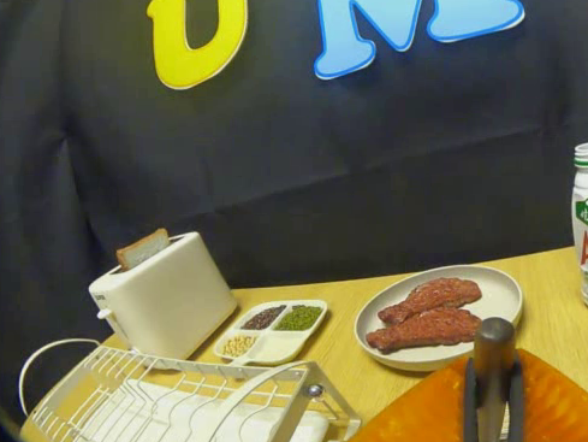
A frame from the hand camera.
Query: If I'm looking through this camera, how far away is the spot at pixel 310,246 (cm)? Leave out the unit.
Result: 67.9
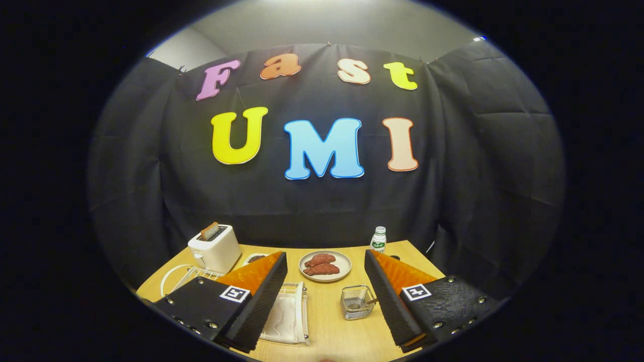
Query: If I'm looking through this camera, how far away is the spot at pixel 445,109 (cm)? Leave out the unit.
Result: 66.1
